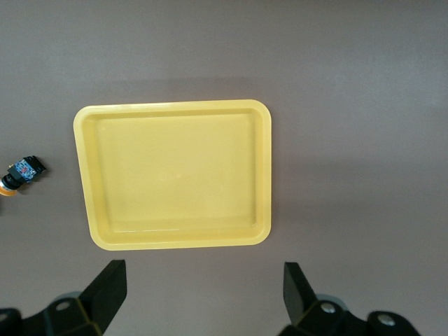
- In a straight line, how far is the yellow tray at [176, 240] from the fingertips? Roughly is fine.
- 37cm
